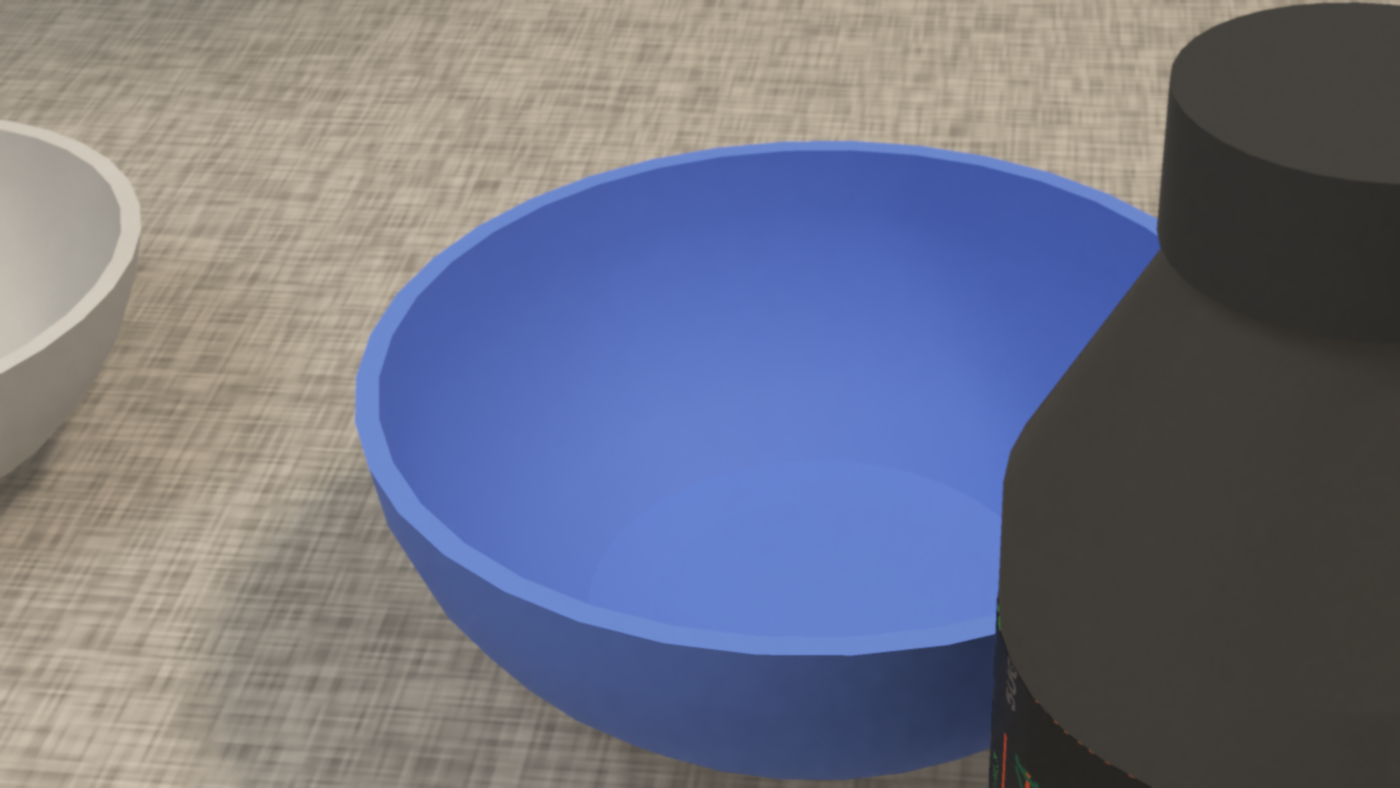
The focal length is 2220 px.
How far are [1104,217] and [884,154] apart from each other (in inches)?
1.39

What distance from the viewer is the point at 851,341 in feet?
1.109

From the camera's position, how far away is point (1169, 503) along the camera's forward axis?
16.9cm

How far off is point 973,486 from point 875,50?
0.161 meters

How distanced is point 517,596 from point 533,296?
84 millimetres

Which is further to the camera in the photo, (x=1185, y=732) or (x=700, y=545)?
(x=700, y=545)

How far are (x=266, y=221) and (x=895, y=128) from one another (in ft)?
0.400

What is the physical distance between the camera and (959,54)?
459mm

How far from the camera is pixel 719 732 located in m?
0.250

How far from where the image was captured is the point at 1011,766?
19.5 cm

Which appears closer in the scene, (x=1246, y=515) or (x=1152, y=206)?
(x=1246, y=515)

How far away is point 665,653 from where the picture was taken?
241mm

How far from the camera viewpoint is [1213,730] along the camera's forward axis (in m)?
0.170

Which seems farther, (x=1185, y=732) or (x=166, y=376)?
(x=166, y=376)

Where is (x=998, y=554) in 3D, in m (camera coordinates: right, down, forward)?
(0.042, 0.023, 0.314)

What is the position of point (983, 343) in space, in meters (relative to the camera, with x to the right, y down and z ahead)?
(0.042, -0.008, 0.331)

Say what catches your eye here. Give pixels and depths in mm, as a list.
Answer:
- bowl (742, 439): 335 mm

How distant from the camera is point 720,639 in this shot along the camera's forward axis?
0.240m
